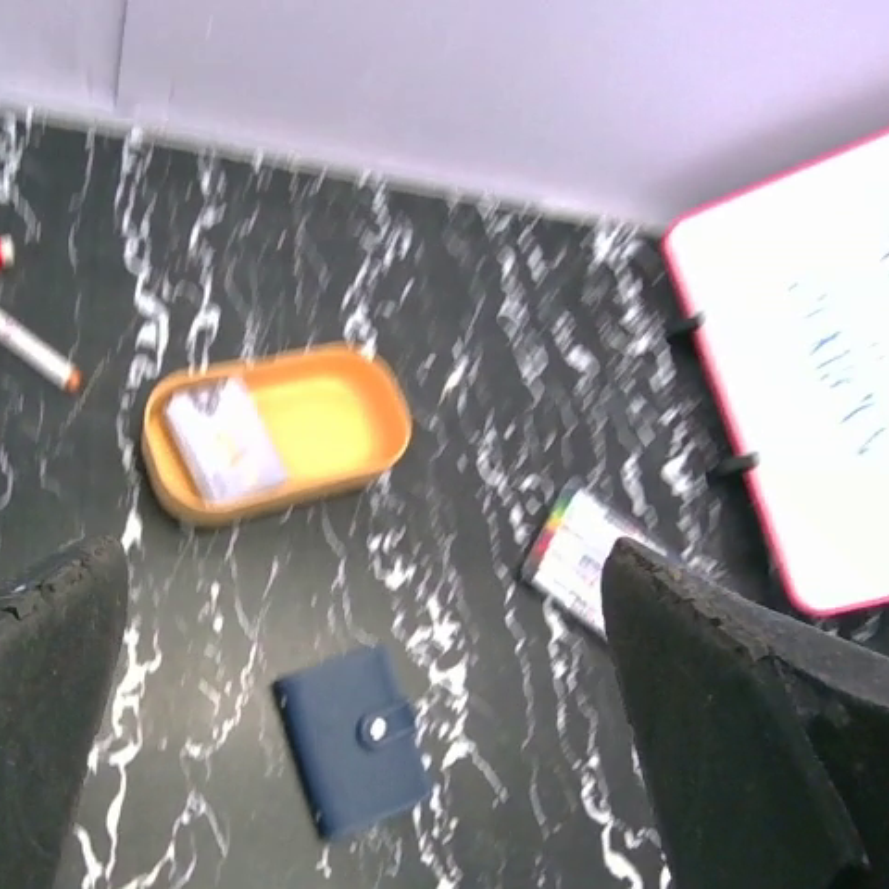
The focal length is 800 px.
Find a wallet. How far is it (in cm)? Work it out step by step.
Location: (343, 708)
Edge pixels: (329, 660), (381, 818)
Size in the image = sqrt((381 - 329)^2 + (818 - 660)^2) = 166 px
True size: about 10.3 cm
Distance from the camera = focal length * true size / size in the image = 800 * 10.3 / 166 = 49.6 cm
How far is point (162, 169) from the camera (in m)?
0.671
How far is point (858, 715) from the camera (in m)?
0.070
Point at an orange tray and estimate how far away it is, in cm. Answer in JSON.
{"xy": [328, 393], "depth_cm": 62.9}
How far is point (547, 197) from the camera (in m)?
0.819
